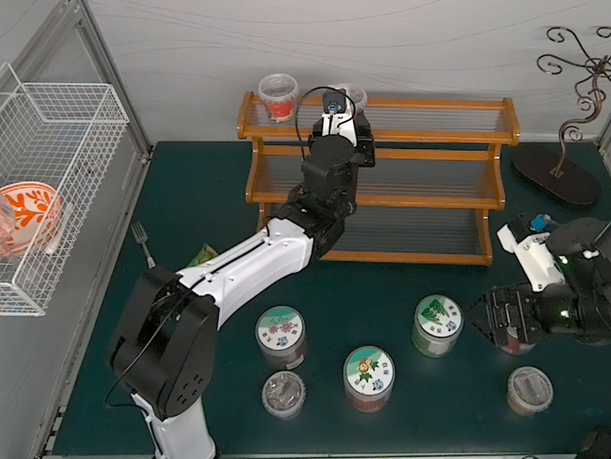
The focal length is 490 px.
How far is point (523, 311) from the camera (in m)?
0.555
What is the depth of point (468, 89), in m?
1.157
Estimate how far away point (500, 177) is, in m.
0.948
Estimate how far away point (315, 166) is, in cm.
62.9
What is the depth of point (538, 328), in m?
0.563
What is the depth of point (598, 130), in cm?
126.9
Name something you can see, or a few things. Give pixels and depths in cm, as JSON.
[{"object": "metal scroll hook stand", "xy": [590, 91], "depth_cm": 86.2}]
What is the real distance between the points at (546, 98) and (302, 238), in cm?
82.0
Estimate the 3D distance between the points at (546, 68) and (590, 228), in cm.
52.3
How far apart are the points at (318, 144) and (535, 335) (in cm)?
35.4
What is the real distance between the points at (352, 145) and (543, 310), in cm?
35.8
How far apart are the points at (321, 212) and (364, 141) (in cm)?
13.4
